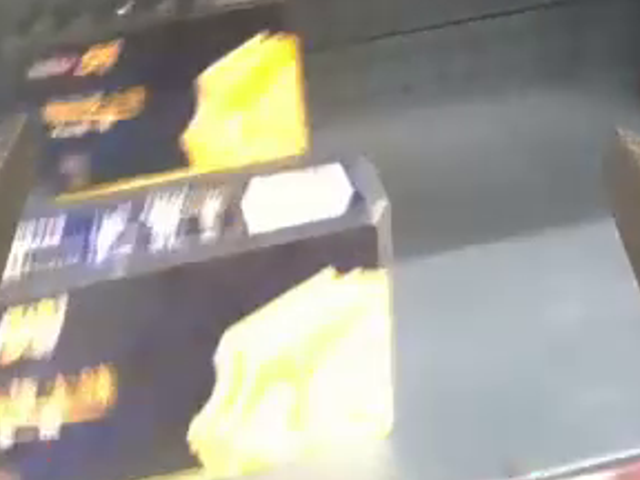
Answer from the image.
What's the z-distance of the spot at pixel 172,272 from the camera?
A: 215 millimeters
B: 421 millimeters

A

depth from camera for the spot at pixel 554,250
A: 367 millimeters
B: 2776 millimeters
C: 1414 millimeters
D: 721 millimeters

A

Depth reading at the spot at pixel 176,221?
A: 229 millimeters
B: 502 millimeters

A

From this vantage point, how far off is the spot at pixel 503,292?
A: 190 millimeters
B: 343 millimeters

B

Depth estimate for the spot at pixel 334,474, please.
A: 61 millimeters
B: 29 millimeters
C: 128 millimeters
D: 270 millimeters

D

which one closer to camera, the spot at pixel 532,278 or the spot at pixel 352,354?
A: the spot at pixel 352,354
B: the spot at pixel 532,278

A

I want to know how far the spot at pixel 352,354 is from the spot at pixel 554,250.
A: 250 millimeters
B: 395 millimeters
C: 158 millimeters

C

